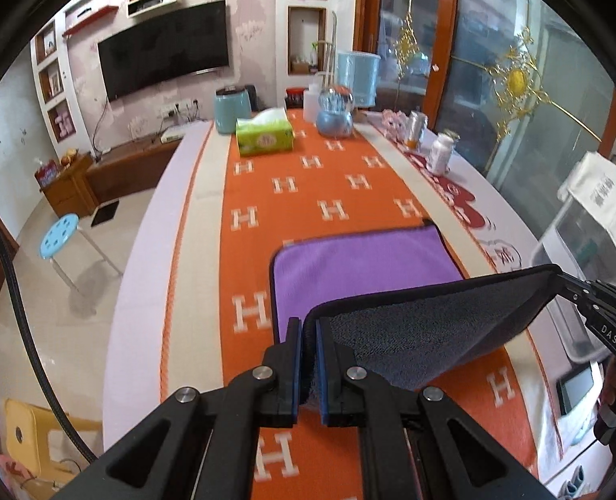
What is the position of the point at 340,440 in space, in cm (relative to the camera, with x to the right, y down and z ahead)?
(3.5, 19.3, 19.5)

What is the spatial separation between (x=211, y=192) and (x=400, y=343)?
1.448ft

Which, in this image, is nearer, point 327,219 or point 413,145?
point 327,219

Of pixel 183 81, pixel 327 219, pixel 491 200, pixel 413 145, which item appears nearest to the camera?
pixel 327 219

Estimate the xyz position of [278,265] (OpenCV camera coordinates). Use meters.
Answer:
(-0.040, 0.021, 0.336)

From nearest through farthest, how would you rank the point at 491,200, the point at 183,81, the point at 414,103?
the point at 491,200
the point at 414,103
the point at 183,81

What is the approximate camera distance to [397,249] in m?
0.36

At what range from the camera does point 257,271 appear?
336 millimetres

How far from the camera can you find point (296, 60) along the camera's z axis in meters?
1.58

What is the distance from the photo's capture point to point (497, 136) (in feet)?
1.73

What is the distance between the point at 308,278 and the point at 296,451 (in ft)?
0.70

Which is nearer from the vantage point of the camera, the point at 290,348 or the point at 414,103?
the point at 290,348

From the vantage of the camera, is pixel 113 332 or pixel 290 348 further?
pixel 113 332

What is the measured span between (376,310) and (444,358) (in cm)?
8.2

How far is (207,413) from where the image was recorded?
2.31 inches

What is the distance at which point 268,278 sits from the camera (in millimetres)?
329

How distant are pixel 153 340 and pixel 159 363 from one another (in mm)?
34

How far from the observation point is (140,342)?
25.1 cm

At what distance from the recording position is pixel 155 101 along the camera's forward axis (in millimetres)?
1535

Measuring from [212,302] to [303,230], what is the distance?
17.9 centimetres

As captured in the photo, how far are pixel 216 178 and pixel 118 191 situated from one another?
6.230 ft

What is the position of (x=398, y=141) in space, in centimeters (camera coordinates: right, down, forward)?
(27.6, -33.6, 67.2)

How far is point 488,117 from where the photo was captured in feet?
1.76
